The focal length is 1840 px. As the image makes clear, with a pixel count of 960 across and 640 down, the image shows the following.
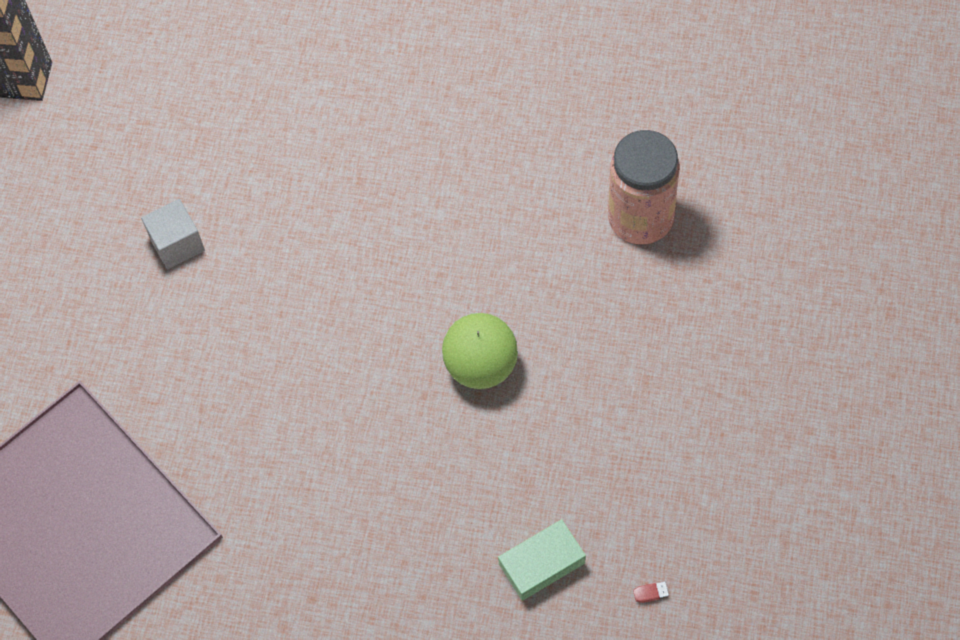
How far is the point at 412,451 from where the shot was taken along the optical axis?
192.7 centimetres

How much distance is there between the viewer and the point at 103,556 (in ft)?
6.188

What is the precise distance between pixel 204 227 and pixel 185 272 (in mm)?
59

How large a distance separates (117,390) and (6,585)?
9.28 inches

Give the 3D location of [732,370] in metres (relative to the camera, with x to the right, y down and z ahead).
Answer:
(0.268, 0.054, 1.953)

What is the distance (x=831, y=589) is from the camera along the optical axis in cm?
184.6

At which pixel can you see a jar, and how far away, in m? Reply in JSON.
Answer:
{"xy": [643, 187], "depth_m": 1.908}

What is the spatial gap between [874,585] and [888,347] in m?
0.265

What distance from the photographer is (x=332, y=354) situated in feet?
6.490

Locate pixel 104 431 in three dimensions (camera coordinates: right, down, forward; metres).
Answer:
(-0.396, 0.118, 1.946)

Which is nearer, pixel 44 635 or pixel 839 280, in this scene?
pixel 44 635

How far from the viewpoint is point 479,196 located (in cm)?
205.5

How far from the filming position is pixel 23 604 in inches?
73.51

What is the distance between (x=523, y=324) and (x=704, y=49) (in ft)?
1.337

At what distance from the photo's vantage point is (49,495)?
191.7cm

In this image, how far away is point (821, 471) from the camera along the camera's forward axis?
1.900 meters

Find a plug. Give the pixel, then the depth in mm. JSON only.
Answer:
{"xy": [650, 592], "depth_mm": 1843}

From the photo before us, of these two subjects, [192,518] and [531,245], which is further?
[531,245]
